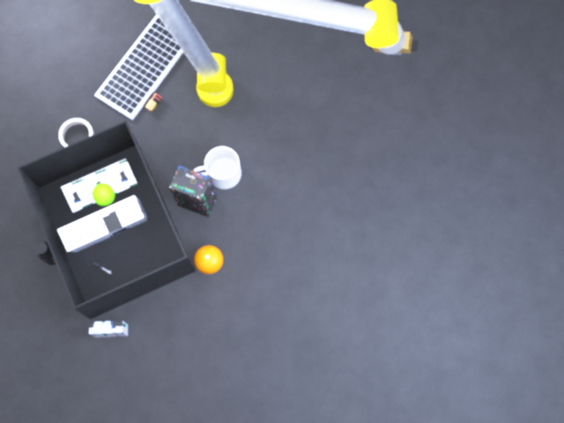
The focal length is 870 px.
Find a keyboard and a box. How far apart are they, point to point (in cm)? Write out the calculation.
Keyboard: pixel (141, 70), depth: about 244.3 cm
Box: pixel (108, 175), depth: about 229.3 cm
Offset in the image plane: about 31.0 cm
Depth offset = 244.3 - 229.3 = 15.0 cm
Straight-line distance = sqrt(offset in the image plane^2 + depth offset^2) = sqrt(31.0^2 + 15.0^2) = 34.4 cm
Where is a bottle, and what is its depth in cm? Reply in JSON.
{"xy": [45, 253], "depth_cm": 222.8}
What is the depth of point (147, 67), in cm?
244.5
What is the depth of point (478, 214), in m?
2.328
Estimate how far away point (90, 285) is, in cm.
229.4
